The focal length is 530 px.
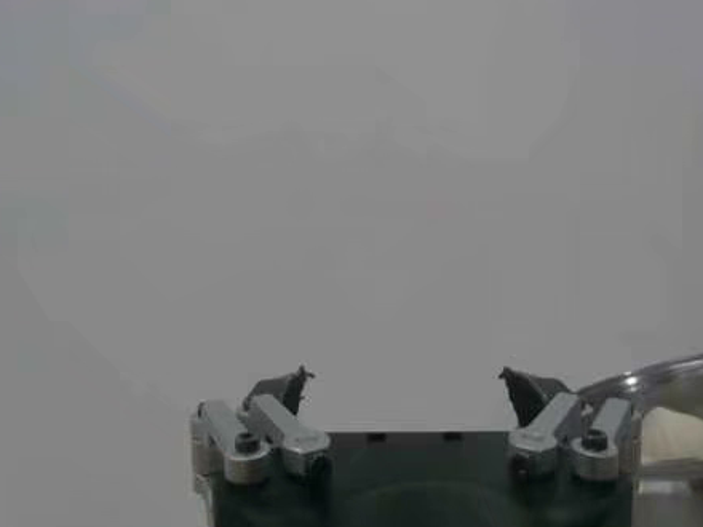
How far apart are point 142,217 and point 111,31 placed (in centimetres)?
26.3

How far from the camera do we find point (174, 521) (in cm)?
67.7

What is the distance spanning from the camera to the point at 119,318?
2.291 ft

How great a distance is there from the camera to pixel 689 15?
775 mm

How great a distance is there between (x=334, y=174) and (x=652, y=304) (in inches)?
19.08

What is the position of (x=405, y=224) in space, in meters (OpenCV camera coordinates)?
(0.075, -0.054, 0.724)

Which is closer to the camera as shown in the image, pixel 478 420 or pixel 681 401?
pixel 681 401

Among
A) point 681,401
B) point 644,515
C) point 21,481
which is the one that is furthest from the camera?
point 21,481

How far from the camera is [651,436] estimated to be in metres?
0.416

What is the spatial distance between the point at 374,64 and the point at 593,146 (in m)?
0.339

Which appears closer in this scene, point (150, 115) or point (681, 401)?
point (681, 401)

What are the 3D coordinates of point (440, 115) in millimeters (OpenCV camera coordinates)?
(127, -210, 741)

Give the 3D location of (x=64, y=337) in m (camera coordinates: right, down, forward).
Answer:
(-0.368, 0.095, 0.693)

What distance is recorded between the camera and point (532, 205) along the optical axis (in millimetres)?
734

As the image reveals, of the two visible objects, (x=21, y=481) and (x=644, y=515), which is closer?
(x=644, y=515)

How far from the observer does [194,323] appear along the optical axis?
701mm

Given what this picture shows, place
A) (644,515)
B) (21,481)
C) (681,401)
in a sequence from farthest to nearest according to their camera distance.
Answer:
1. (21,481)
2. (681,401)
3. (644,515)

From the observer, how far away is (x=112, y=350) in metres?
0.694

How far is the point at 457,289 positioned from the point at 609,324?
22.0 centimetres

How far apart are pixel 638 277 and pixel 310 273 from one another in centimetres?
46.4

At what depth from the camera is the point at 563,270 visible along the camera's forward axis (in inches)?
28.52

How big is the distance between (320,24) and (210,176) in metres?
0.267

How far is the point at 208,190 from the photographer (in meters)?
0.717
